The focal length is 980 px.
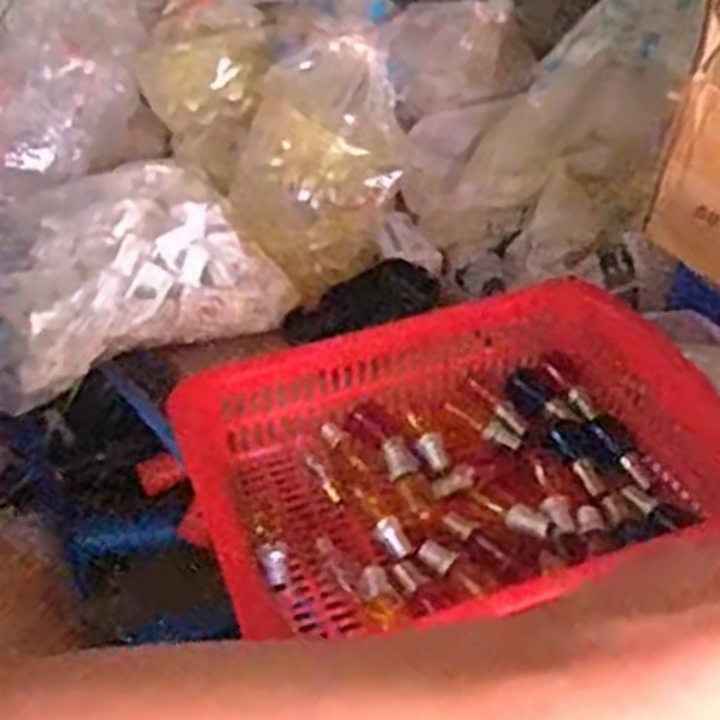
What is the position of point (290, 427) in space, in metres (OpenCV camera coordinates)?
(-0.042, 0.041, 0.592)

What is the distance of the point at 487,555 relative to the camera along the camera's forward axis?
0.530m

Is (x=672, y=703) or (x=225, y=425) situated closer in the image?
(x=672, y=703)

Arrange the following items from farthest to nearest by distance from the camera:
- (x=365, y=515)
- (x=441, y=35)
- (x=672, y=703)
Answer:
(x=441, y=35) → (x=365, y=515) → (x=672, y=703)

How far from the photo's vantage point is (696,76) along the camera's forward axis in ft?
1.564

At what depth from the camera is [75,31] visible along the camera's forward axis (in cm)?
78.4

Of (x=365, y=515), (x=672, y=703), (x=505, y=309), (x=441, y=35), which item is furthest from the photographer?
(x=441, y=35)

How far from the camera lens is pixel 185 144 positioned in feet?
2.476

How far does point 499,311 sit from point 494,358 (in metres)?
0.030

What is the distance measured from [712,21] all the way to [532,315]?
217mm

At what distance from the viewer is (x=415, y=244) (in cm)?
72.9

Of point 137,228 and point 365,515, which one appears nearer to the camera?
point 365,515

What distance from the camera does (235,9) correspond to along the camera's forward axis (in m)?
0.714

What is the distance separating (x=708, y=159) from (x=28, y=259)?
478 mm

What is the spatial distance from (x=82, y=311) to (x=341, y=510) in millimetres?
223

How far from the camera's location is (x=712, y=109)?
48.2 cm

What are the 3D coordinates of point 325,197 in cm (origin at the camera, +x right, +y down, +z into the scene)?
(-2.4, -11.2, 67.7)

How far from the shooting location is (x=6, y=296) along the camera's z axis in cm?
70.5

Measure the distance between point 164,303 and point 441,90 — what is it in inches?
10.52

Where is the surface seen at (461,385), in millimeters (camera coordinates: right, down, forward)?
(64, 16, 619)

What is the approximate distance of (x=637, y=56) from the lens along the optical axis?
62.4cm

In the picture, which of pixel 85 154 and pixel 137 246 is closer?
pixel 137 246

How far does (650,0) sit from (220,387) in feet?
1.251
